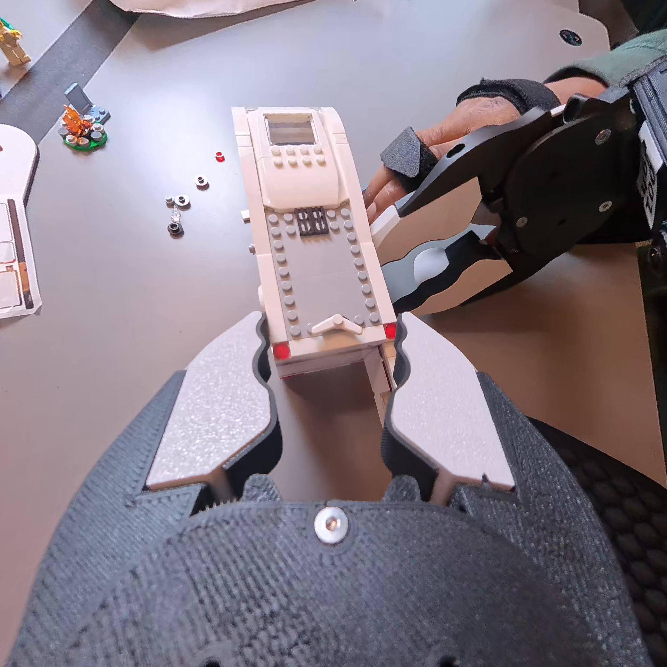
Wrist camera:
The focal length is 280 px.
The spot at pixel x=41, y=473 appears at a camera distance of 16.5 centimeters.
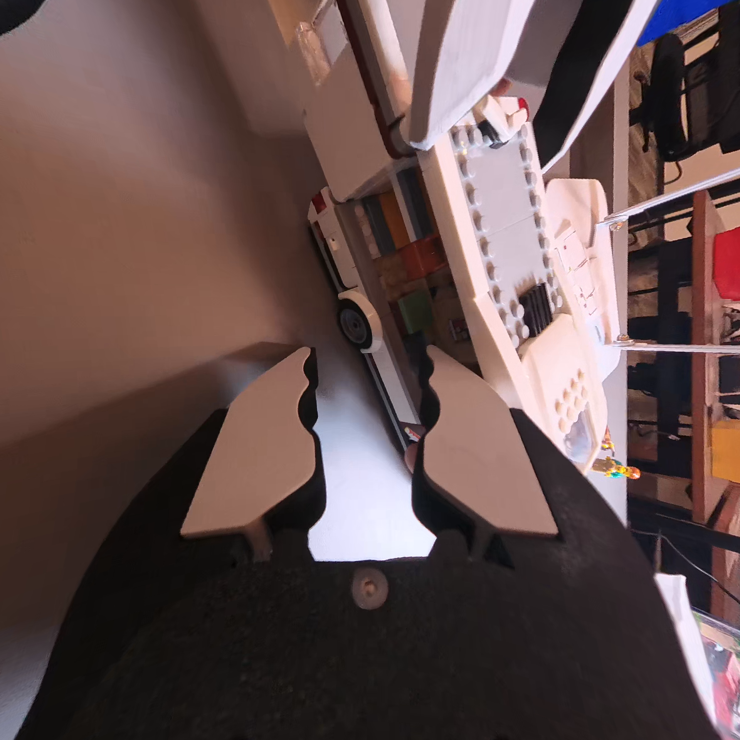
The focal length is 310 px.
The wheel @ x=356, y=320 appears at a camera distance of 14.3 centimeters.
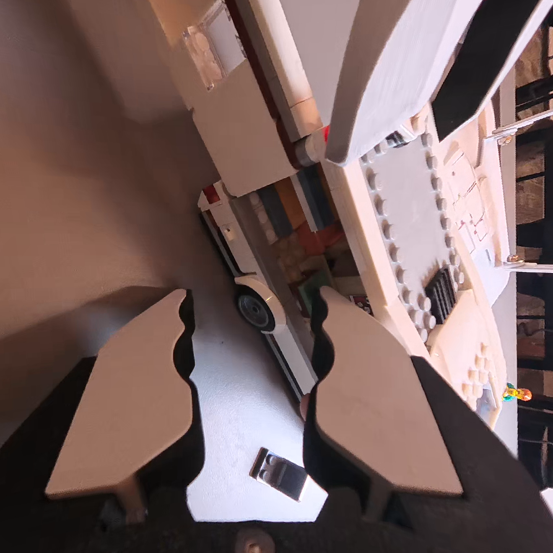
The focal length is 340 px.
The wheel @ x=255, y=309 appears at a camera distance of 15.3 centimeters.
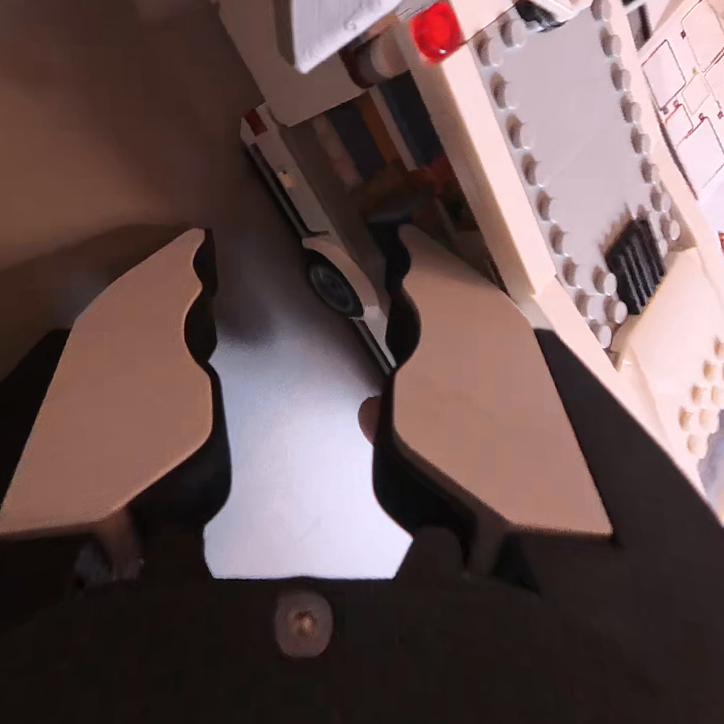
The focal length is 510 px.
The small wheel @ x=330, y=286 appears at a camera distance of 15.3 centimeters.
